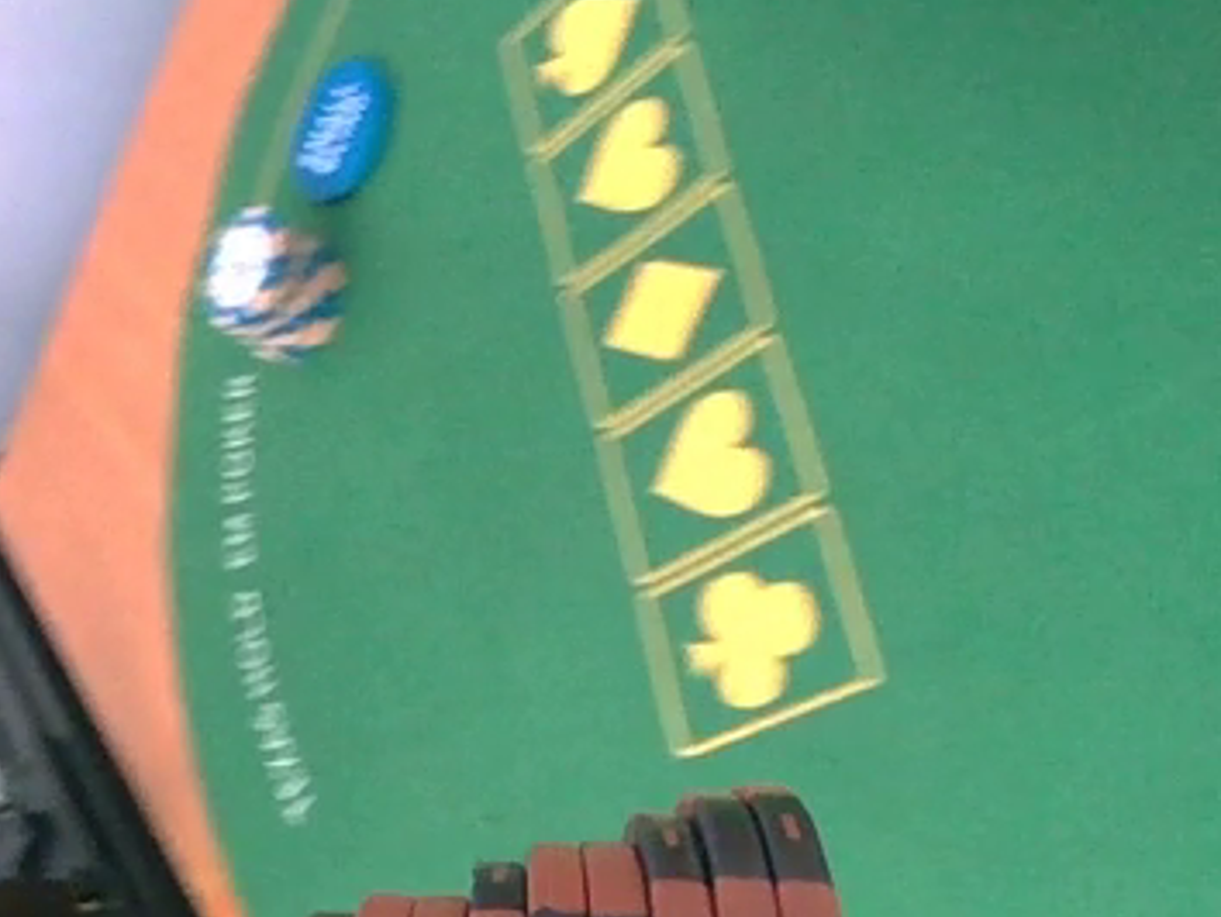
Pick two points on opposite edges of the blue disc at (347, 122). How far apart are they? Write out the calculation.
Real size ≈ 4.8 cm
Edge pixels: (318, 197), (373, 60)
Size in the image = sqrt((373 - 318)^2 + (197 - 60)^2) = 148 px
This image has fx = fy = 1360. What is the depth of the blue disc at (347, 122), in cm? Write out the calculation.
Distance from the camera = focal length * real size / size in the image = 1360 * 4.8 / 148 = 44.1 cm
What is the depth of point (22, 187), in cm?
63.8
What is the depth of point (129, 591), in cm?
54.1
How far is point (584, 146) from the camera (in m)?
0.377
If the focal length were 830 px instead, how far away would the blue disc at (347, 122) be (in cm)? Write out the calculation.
Distance from the camera = focal length * real size / size in the image = 830 * 4.8 / 148 = 26.9 cm
